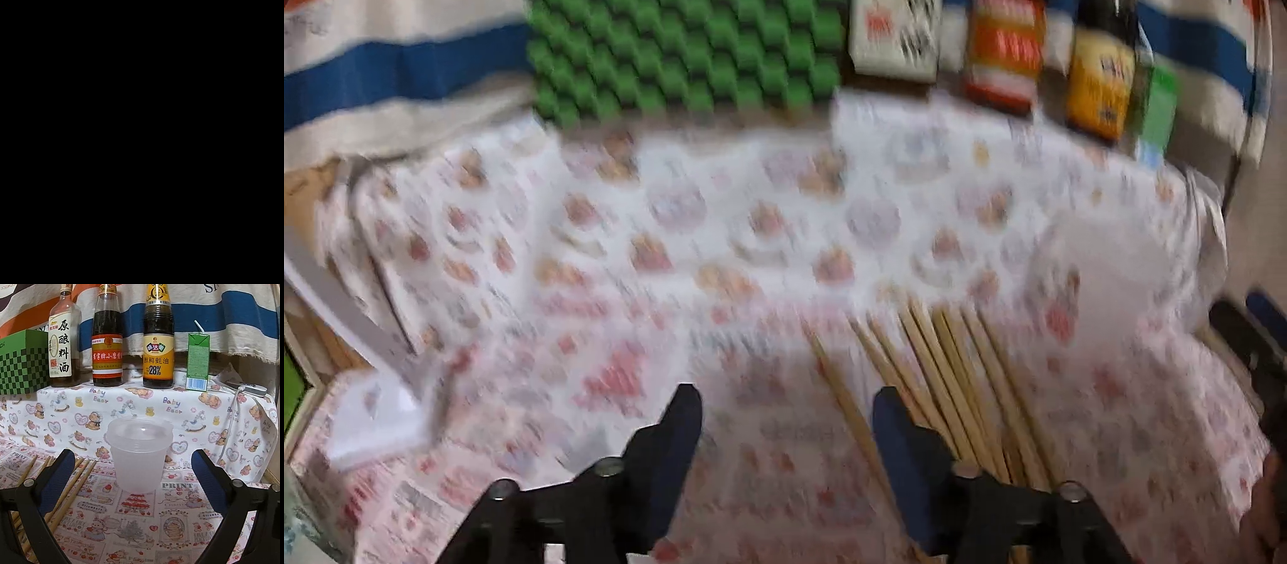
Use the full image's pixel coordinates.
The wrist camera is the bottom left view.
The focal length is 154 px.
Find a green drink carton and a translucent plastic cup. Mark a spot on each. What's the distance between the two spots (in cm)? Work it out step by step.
Green drink carton: at (198, 362), depth ~ 25.0 cm
Translucent plastic cup: at (138, 452), depth ~ 18.0 cm
Offset in the image plane ~ 17.5 cm
Depth offset = 25.0 - 18.0 = 7.0 cm
Total distance = sqrt(offset in the image plane**2 + depth offset**2) = sqrt(17.5**2 + 7.0**2) = 18.8 cm
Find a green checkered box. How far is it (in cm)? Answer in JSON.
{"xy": [15, 366], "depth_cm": 24.0}
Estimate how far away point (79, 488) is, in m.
0.218
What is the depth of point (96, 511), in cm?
17.6
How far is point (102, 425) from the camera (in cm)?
29.0
